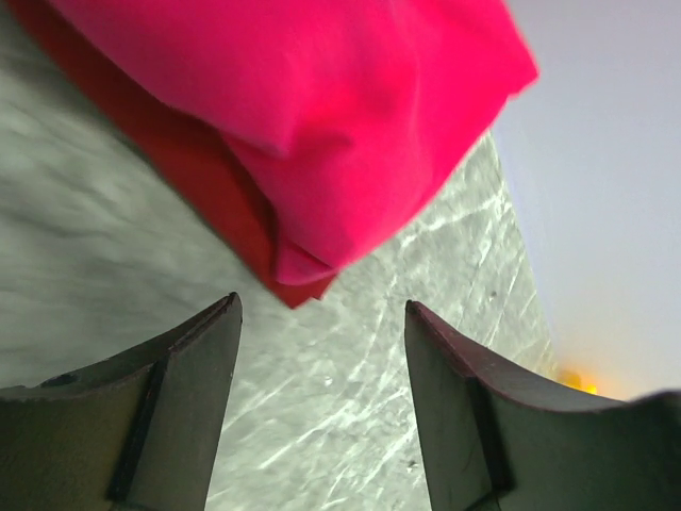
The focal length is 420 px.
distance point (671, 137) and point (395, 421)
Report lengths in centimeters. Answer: Roughly 30.9 cm.
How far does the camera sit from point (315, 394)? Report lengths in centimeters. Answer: About 27.2 cm.
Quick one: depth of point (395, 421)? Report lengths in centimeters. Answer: 35.5 cm or so.
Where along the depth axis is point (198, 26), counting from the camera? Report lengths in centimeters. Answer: That's 11.0 cm.
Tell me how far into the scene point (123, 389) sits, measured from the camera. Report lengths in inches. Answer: I'd estimate 2.8 in.
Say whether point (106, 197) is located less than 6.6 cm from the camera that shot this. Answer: no
